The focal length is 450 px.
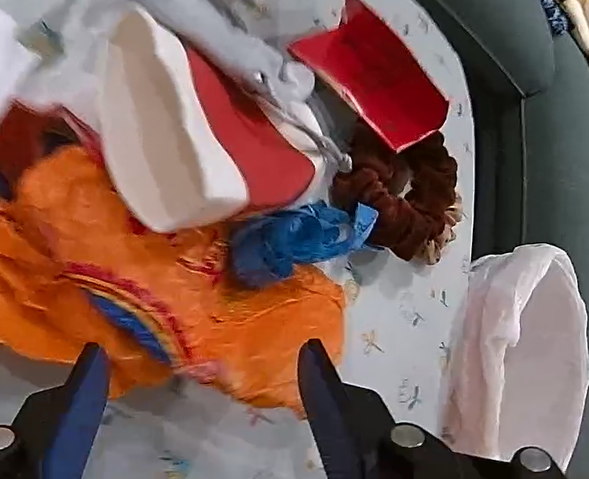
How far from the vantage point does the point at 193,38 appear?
16.2cm

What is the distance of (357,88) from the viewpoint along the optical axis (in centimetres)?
24.8

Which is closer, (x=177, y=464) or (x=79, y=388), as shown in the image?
(x=79, y=388)

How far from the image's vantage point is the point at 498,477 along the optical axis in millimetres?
76

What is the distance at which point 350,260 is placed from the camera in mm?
248

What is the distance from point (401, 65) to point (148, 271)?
18.8 cm

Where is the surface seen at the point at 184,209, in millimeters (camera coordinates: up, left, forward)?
(8, 30, 121)

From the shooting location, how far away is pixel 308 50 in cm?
25.0

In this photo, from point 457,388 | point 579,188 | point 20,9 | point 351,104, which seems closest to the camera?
point 20,9

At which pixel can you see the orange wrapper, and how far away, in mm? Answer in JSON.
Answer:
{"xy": [82, 269], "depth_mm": 120}

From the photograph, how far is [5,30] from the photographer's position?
130 millimetres

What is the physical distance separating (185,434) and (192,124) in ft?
0.42

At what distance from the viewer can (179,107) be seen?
0.398 ft

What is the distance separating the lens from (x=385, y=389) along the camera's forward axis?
25.1 cm

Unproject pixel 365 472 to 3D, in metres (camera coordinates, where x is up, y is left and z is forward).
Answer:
(-0.043, -0.015, 0.076)

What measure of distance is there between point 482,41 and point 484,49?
0.02m

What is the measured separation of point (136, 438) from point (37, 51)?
172 millimetres

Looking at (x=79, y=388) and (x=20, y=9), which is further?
(x=20, y=9)
